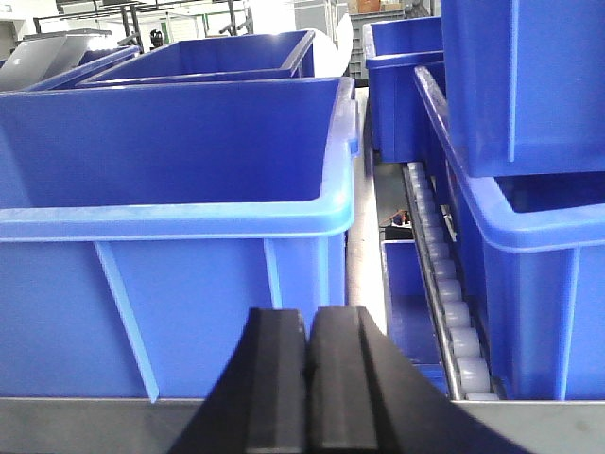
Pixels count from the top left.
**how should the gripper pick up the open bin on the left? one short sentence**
Grip it firmly by the rim and lift it straight up, keeping it level.

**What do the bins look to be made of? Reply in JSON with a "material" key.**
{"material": "plastic"}

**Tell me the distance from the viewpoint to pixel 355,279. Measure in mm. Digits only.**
433

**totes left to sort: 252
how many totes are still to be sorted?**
252 totes

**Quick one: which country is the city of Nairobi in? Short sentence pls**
Nairobi is in Kenya.

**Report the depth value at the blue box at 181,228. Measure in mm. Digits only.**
249

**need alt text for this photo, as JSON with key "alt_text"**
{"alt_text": "Open blue bins on either side of a strip of small rollers, with dark gripper fingers at the bottom edge"}

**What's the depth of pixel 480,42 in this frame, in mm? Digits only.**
283

